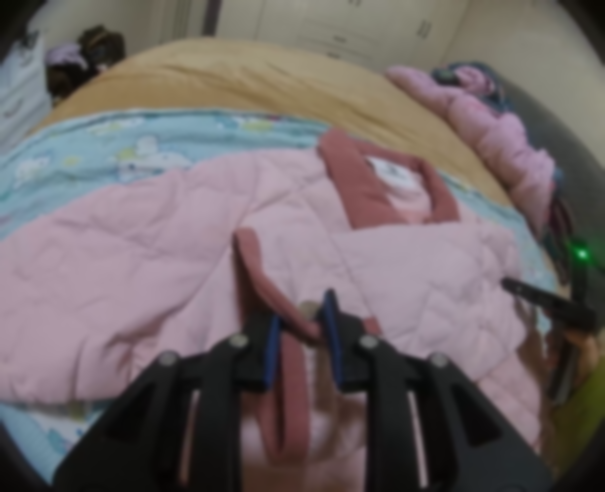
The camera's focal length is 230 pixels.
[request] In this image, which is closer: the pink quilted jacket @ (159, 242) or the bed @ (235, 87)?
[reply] The pink quilted jacket is the nearer one.
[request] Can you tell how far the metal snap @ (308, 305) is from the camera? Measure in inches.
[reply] The depth is 5.3 inches.
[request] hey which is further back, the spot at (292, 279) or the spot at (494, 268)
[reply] Probably the spot at (494, 268).
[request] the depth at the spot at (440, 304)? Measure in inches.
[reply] It's 6.0 inches away.
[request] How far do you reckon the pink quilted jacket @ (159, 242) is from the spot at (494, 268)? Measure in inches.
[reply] The distance is about 13.6 inches.
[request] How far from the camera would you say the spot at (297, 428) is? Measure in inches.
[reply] Estimated at 3.3 inches.
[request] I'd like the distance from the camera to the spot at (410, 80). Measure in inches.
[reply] Its depth is about 40.0 inches.
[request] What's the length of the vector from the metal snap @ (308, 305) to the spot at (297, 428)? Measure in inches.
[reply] Somewhere around 2.8 inches.
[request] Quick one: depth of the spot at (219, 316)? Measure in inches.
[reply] Around 5.3 inches.
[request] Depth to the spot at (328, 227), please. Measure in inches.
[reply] 8.3 inches from the camera.
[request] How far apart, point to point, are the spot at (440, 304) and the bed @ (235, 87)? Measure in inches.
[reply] Straight line: 20.2 inches.
